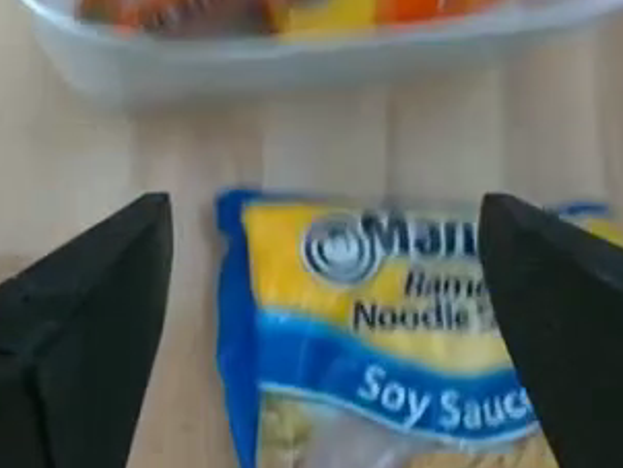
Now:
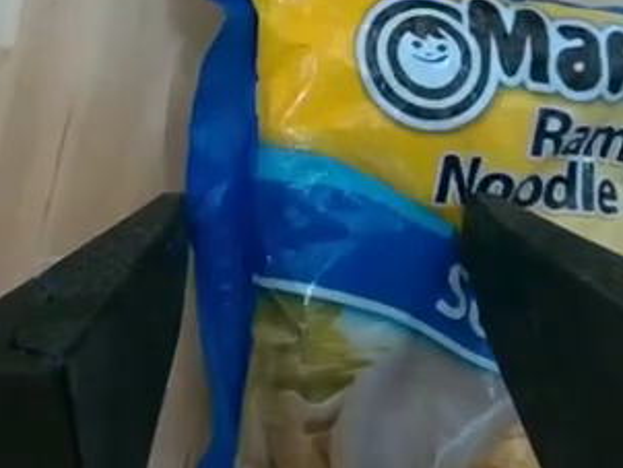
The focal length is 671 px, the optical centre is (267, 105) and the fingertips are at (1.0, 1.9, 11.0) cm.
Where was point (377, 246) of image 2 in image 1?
[321, 359]
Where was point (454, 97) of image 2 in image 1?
[358, 269]
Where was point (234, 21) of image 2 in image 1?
[234, 241]
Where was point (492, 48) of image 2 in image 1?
[376, 240]
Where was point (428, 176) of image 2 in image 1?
[346, 315]
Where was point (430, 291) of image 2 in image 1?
[353, 384]
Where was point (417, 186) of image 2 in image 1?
[341, 321]
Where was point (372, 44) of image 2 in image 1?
[308, 246]
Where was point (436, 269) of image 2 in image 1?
[357, 369]
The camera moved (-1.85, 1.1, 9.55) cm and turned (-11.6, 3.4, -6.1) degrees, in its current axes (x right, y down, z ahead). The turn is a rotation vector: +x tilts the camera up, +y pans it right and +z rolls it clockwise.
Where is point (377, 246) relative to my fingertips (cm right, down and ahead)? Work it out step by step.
Match in image 1: (321, 359)
Lens distortion: small
Without the rotation = (321, 359) rotated by (11.6, -3.4, 6.1) degrees = (260, 215)
Shift in x = 260 − 377 = -117 px
Pixels from centre = 260 − 267 = -7 px
Depth = (focal length × move right − pixels from centre × move ahead) / shift = (671 × (-1.85) − (-7) × 9.55) / (-117) = (-1241.35 − (-66.85)) / (-117) = -1174.5 / (-117) = 10.0 cm
Right of the camera = (x − centre x) × depth / focal length = (377 − 267) × 10.0 / 671 = 1.6 cm
Down from the camera = (y − centre y) × depth / focal length = (246 − 105) × 10.0 / 671 = 2.1 cm
From the fingertips = (right, down, depth) − fingertips = (1.6, 2.1, 10.0) − (1.0, 1.9, 11.0) = (0.6, 0.2, -1.0) cm
Between the fingers? yes
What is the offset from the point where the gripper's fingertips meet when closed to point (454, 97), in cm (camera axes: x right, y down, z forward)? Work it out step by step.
Match in image 1: (358, 269)
Lens distortion: small
Without the rotation = (358, 269) rotated by (11.6, -3.4, 6.1) degrees = (305, 136)
Shift in x = 305 − 454 = -149 px
Pixels from centre = 305 − 267 = 38 px
Depth = (focal length × move right − pixels from centre × move ahead) / shift = (671 × (-1.85) − 38 × 9.55) / (-149) = (-1241.35 − 362.9) / (-149) = -1604.25 / (-149) = 10.8 cm
Right of the camera = (x − centre x) × depth / focal length = (454 − 267) × 10.8 / 671 = 3.0 cm
Down from the camera = (y − centre y) × depth / focal length = (97 − 105) × 10.8 / 671 = -0.1 cm
From the fingertips = (right, down, depth) − fingertips = (3.0, -0.1, 10.8) − (1.0, 1.9, 11.0) = (2.0, -2.0, -0.2) cm
Between the fingers? no
